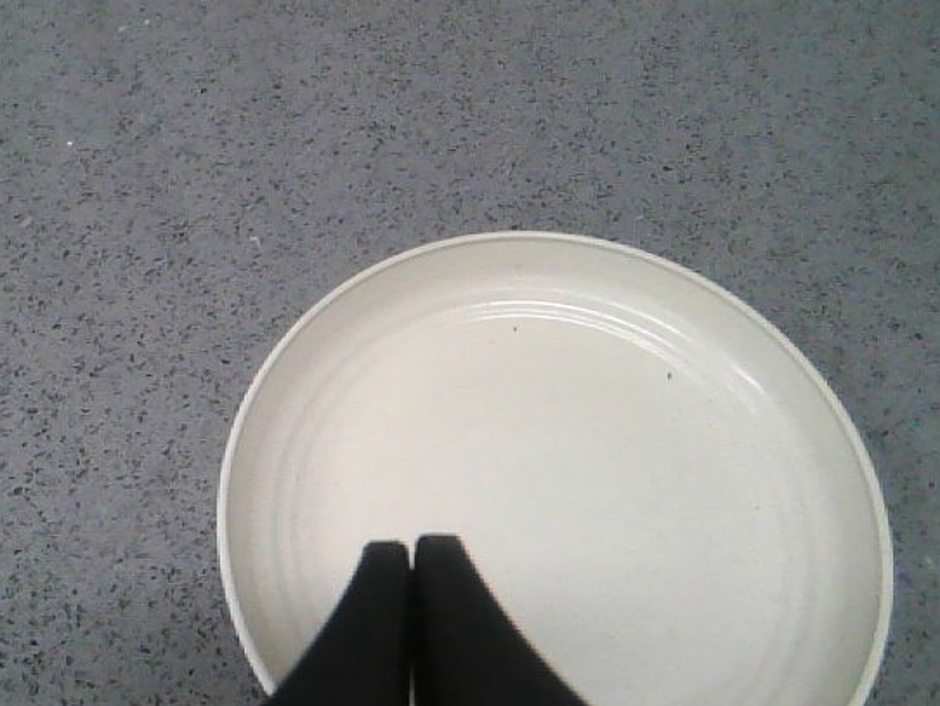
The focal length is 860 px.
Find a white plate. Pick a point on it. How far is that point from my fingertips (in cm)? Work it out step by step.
Where the fingertips would meet: pixel (408, 596), depth: about 12.0 cm
White plate: pixel (654, 481), depth: about 28.3 cm
Ahead = object depth - fingertip depth = 28.3 - 12.0 = 16.3 cm
Right of the fingertips: about 8.1 cm
Down from the fingertips: about 0.3 cm
Straight-line distance = sqrt(ahead^2 + right^2 + down^2) = sqrt(16.3^2 + 8.1^2 + 0.3^2) = 18.2 cm
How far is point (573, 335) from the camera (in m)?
0.310
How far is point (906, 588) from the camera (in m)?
0.271
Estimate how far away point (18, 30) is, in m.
0.413
